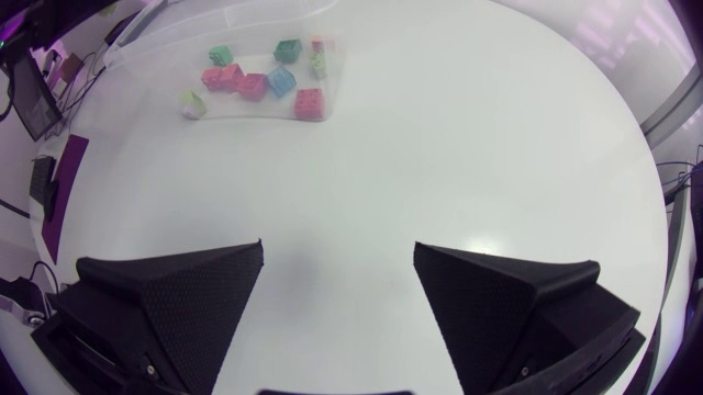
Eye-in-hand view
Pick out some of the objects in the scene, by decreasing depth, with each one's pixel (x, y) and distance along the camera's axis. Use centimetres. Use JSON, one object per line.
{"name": "red cube", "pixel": [309, 104], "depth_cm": 26.3}
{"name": "red cube", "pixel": [253, 87], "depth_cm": 23.9}
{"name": "blue cube", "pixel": [280, 80], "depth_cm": 22.4}
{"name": "red cube", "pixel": [210, 77], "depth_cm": 22.2}
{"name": "red cube", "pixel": [231, 76], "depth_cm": 21.9}
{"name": "green cube", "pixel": [317, 60], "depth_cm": 19.1}
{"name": "clear plastic bin", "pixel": [221, 58], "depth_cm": 19.0}
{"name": "green cube", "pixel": [221, 56], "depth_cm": 18.7}
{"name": "green cube", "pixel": [286, 52], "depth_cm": 18.2}

